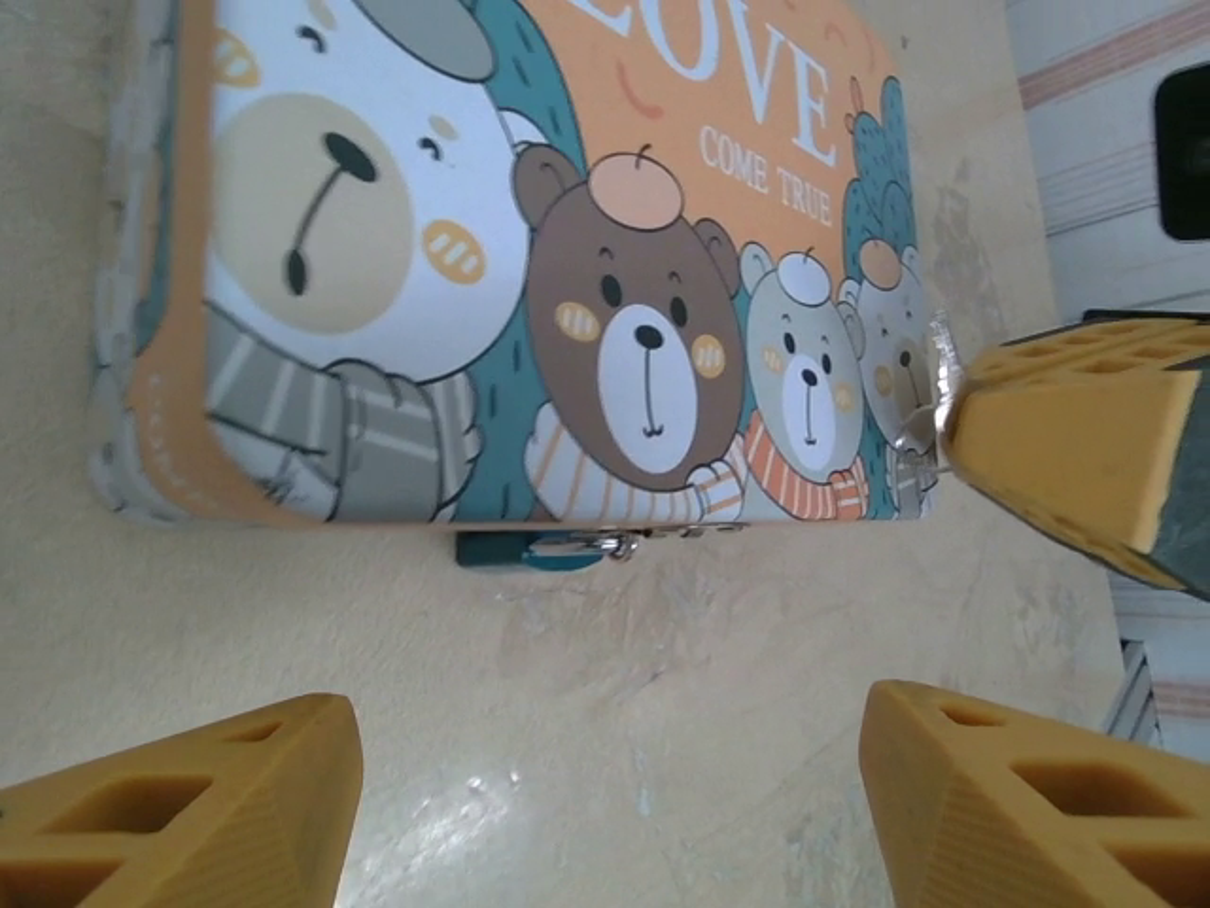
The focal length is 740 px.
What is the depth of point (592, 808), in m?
0.193
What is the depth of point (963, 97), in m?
0.465
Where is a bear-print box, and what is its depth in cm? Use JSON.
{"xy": [464, 263], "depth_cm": 9.5}
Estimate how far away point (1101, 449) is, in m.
0.141
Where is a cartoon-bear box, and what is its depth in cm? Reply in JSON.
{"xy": [632, 282], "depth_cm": 11.7}
